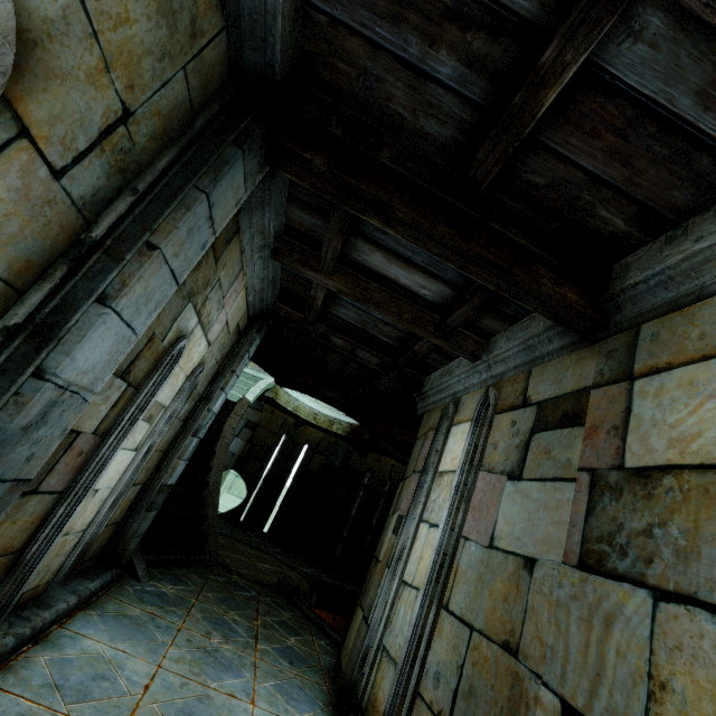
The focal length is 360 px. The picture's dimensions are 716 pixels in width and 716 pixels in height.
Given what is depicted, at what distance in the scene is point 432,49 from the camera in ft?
7.11

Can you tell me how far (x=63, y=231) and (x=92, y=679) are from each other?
3.32 metres

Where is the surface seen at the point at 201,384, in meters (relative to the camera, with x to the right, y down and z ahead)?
(-2.12, 0.36, 4.86)

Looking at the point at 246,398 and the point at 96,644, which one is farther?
the point at 246,398

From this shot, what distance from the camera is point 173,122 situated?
194 cm

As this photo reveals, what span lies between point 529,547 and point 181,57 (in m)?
3.64

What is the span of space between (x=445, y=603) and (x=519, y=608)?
3.06 ft

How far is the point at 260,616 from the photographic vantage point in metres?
5.45

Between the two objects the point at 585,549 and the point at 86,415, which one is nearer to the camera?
the point at 585,549

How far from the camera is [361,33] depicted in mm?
2238

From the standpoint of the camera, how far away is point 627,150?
2.21 m

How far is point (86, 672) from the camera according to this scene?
110 inches

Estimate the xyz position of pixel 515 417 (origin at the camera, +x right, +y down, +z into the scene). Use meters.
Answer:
(1.54, 0.59, 3.51)

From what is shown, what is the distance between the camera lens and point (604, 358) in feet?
9.10

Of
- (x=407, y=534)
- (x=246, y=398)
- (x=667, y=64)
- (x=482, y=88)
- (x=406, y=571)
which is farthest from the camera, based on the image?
(x=246, y=398)

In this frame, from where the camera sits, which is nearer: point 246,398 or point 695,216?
point 695,216

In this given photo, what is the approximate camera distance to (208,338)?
13.8 ft

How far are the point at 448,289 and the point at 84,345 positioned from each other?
10.9ft

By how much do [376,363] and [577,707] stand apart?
4604mm

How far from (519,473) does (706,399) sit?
145 cm

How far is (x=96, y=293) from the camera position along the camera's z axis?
71.7 inches

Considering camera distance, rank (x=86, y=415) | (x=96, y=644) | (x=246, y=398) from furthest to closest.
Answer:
1. (x=246, y=398)
2. (x=96, y=644)
3. (x=86, y=415)

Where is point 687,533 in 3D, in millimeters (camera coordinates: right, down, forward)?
(1584, 842, 1722)
